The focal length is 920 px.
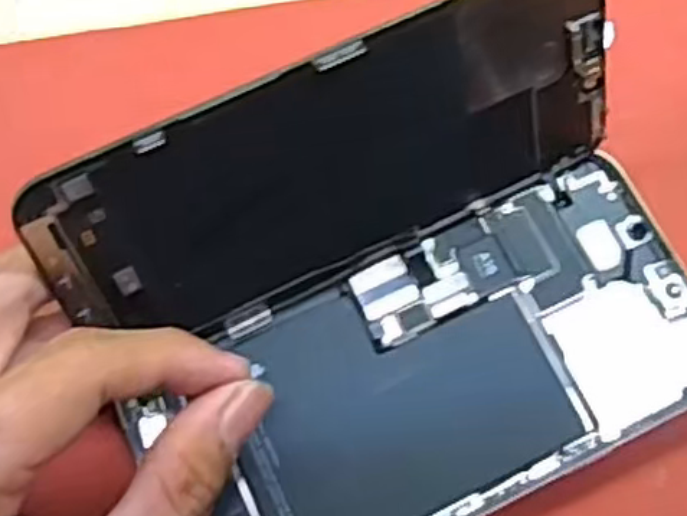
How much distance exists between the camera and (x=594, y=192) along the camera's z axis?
0.27 metres

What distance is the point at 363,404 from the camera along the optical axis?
0.26 meters

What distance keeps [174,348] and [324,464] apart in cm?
5.9

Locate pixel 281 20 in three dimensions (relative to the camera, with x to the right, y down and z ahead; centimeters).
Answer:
(-2.1, -7.8, 29.5)

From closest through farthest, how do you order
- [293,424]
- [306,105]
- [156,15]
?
[306,105]
[293,424]
[156,15]

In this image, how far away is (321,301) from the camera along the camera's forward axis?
0.861 feet

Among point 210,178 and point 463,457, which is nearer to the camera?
point 210,178

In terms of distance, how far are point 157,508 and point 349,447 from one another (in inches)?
2.45

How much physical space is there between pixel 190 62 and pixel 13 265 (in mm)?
104

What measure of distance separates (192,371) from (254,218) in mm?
39

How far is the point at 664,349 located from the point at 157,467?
0.14m

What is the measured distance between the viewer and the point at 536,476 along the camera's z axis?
25.7 cm

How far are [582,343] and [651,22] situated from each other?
0.364ft

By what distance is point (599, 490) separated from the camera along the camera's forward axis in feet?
0.85

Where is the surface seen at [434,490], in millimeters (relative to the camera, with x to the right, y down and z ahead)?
(23, 60, 254)

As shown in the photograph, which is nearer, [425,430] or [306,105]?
[306,105]

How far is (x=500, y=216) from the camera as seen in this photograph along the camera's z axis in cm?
27.0

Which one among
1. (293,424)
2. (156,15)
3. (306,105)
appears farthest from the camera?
(156,15)

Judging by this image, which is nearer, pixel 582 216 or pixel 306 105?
pixel 306 105

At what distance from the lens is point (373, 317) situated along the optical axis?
262mm

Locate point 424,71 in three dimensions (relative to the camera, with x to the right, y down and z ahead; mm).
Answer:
(20, -46, 225)

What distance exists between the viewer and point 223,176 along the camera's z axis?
0.21 meters

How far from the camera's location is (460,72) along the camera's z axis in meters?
0.23
